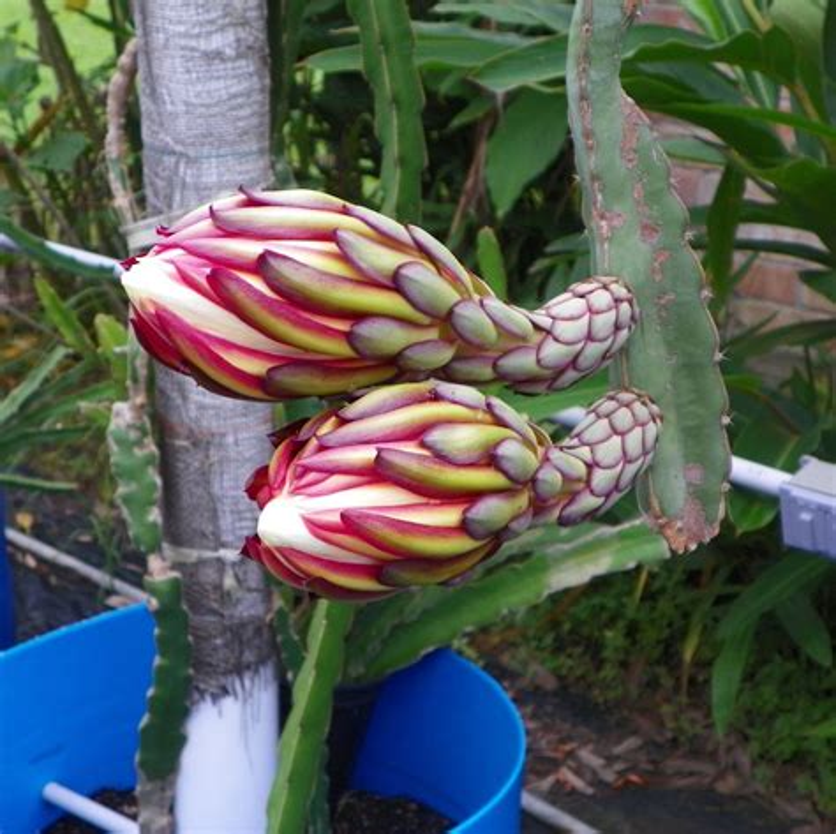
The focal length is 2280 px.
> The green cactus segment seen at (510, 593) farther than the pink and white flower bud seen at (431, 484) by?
approximately 0.728 m
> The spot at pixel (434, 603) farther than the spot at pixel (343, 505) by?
approximately 0.808 m
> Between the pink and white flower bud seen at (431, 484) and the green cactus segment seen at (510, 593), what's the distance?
approximately 0.738 m
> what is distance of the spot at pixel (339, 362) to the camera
approximately 0.996 m
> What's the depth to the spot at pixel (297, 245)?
approximately 0.986 m
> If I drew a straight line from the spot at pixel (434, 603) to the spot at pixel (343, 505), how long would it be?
approximately 0.816 m
